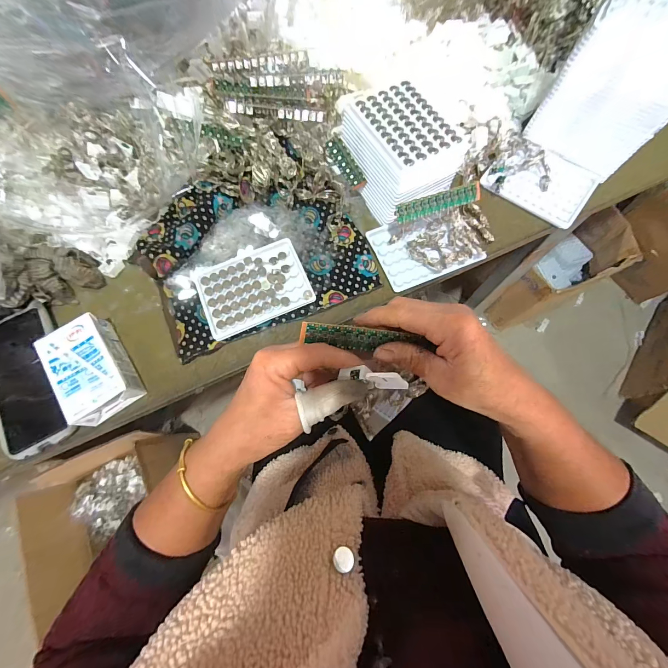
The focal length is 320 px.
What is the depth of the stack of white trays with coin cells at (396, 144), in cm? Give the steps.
Endpoints: (349, 99), (392, 222)
Physical span: about 16.6 cm
Span in pixels = sqrt((392 - 349)^2 + (222 - 99)^2) = 130 px
Depth = focal length * physical span / span in pixels = 320 * 16.6 / 130 = 40.9 cm
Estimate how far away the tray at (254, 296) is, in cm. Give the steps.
Endpoints: (203, 308), (302, 265)
Physical span: about 13.6 cm
Span in pixels = sqrt((302 - 203)^2 + (308 - 265)^2) = 108 px
Depth = focal length * physical span / span in pixels = 320 * 13.6 / 108 = 40.3 cm
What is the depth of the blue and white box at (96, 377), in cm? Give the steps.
Endpoints: (64, 325), (113, 416)
Physical span: about 11.7 cm
Span in pixels = sqrt((113 - 64)^2 + (416 - 325)^2) = 103 px
Depth = focal length * physical span / span in pixels = 320 * 11.7 / 103 = 36.3 cm
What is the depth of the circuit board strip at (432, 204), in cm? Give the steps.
Endpoints: (395, 216), (480, 190)
Physical span: about 10.6 cm
Span in pixels = sqrt((480 - 395)^2 + (216 - 190)^2) = 89 px
Depth = focal length * physical span / span in pixels = 320 * 10.6 / 89 = 38.1 cm
